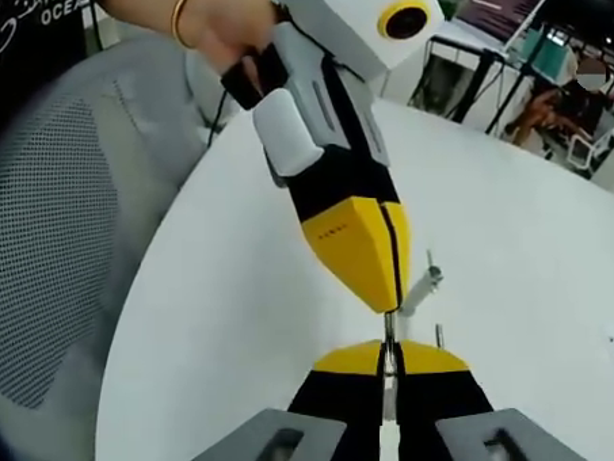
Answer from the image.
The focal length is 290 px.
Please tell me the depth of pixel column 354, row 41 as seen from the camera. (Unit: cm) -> ~12.1 cm
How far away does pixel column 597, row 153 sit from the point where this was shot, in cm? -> ~195.3 cm
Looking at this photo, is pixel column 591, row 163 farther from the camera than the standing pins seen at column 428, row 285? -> yes
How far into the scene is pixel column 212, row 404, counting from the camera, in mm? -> ~173 mm
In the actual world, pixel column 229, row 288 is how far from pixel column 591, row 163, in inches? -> ~152.9 in
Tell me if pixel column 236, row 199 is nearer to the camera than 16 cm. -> no
